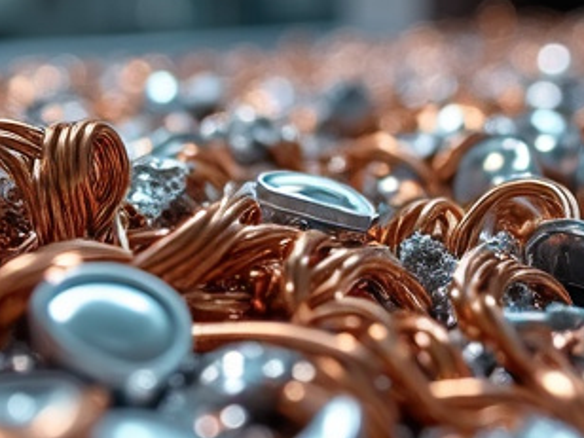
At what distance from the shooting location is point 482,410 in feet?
1.58

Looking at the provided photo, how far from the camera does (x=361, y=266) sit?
1.96ft

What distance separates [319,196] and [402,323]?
0.52 feet

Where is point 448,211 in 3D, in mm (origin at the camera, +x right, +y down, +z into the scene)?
(73, -4, 729)

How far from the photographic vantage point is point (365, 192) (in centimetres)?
86

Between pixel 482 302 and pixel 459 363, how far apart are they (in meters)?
0.03

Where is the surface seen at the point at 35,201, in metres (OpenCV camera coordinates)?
(-0.11, -0.01, 0.66)

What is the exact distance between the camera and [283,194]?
69 centimetres

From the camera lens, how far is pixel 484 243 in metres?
0.69

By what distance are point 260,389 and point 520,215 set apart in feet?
1.04

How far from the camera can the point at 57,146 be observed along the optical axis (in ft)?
2.17

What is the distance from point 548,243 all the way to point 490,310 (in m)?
0.13

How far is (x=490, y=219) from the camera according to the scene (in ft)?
2.45

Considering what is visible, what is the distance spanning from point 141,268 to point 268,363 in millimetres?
99

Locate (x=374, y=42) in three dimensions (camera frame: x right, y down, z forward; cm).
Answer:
(11, -24, 215)

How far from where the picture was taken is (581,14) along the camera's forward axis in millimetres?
2612

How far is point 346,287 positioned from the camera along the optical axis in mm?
583
